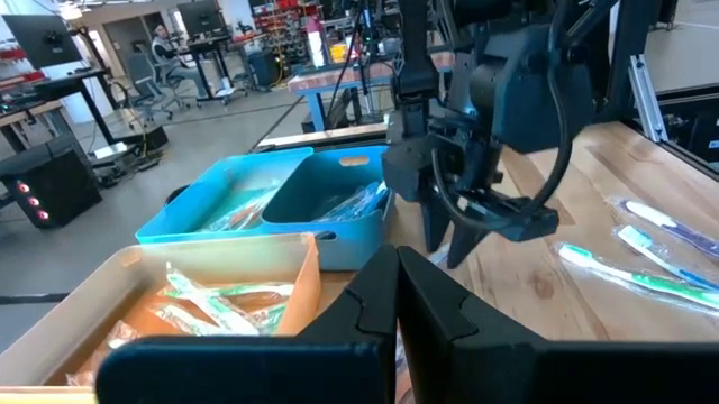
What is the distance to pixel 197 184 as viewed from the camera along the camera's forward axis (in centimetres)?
59.6

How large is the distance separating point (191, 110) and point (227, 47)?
3.500 feet

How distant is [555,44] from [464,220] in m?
0.143

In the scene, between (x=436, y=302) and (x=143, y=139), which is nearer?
(x=436, y=302)

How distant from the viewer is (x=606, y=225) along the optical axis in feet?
1.361

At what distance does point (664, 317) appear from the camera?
0.986 feet

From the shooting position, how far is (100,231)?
8.813 feet

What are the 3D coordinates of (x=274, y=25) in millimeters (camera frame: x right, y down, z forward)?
(-1251, -2583, 5194)

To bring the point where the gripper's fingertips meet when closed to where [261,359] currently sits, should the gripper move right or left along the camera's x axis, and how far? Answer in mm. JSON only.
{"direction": "left", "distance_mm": 20}

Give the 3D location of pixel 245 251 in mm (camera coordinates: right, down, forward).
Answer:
(-132, 53, 413)

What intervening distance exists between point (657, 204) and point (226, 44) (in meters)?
5.848

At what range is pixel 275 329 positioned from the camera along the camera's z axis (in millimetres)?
344

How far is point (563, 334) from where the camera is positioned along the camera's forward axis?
11.97 inches

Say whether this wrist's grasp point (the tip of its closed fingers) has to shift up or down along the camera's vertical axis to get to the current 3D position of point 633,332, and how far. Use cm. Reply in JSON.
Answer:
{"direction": "down", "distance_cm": 8.5}

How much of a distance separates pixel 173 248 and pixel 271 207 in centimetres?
12.4

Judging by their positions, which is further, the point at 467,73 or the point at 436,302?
the point at 467,73

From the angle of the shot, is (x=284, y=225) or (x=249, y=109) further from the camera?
(x=249, y=109)

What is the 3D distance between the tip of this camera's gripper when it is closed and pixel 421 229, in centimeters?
37.6

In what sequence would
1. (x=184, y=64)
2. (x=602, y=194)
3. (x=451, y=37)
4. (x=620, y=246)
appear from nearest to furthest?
(x=451, y=37) → (x=620, y=246) → (x=602, y=194) → (x=184, y=64)

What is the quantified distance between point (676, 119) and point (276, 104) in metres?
4.805

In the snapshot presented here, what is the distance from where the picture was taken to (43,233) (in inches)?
111.45

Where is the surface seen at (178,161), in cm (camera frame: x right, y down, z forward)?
(-191.3, -45.8, 377.1)

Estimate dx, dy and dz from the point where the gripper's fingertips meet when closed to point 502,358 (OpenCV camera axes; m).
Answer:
(0.007, -0.001, -0.067)

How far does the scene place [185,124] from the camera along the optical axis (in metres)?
5.031

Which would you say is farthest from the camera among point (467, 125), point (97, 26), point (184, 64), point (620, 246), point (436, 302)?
point (184, 64)

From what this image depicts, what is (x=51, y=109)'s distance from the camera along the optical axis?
127.13 inches

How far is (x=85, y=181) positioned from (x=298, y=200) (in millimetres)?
3481
